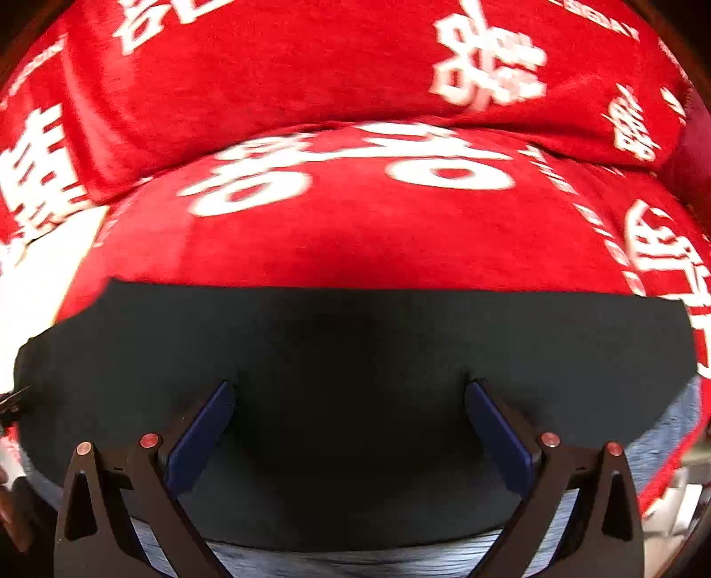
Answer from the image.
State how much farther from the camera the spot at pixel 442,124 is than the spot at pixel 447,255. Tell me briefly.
Roughly 4.4 in.
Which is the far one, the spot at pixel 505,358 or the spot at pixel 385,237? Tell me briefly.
Farther: the spot at pixel 385,237
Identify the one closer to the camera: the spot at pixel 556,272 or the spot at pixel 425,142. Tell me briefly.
Should be the spot at pixel 556,272.
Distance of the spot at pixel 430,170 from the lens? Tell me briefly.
Roughly 9.6 in.
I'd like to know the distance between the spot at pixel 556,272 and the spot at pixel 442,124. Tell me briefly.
Just about 10.2 in.
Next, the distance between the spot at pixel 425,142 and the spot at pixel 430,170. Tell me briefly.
Straight line: 2.7 in.
